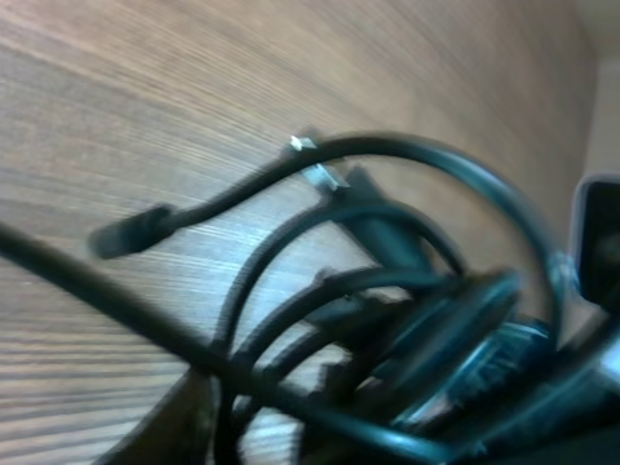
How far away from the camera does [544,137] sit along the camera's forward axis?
645mm

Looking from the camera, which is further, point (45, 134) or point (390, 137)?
point (390, 137)

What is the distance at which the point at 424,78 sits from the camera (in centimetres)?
40.3

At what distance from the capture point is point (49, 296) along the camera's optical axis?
18.7cm

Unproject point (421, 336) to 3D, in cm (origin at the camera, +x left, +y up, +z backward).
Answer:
(-2.2, -2.1, -8.5)

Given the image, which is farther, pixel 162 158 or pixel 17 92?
pixel 162 158

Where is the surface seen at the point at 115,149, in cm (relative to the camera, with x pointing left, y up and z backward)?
(9.9, 4.2, -20.4)

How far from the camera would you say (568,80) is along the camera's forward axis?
70.3 centimetres

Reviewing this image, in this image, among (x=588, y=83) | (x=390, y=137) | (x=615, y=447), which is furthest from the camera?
(x=588, y=83)

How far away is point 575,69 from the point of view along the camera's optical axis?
28.51 inches

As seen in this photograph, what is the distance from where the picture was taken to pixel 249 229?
270 mm

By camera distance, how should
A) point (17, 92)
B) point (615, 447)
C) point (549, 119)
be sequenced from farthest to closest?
point (549, 119), point (17, 92), point (615, 447)

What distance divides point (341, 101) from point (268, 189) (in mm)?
99

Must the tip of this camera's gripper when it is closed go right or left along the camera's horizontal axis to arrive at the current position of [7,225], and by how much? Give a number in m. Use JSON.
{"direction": "left", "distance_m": 0.124}

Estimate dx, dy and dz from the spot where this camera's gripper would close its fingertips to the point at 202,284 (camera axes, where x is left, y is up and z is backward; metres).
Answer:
(0.055, 0.002, -0.153)

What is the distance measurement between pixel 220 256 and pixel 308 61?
0.150m

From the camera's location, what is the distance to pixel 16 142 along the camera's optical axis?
0.565 feet

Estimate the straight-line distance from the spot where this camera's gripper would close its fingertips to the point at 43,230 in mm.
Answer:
148

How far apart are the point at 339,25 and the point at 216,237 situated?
0.186 metres

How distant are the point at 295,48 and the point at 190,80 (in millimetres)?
88

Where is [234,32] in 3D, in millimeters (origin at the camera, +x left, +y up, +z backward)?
(46, 120, -249)

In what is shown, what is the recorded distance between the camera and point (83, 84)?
19.0cm

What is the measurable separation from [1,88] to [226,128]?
117 mm

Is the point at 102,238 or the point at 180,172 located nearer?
the point at 102,238

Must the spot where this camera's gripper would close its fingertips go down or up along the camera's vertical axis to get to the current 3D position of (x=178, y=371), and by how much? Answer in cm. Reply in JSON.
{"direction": "down", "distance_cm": 4.8}

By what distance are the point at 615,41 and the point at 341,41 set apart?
69.6 centimetres

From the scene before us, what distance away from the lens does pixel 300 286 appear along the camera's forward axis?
12.09 inches
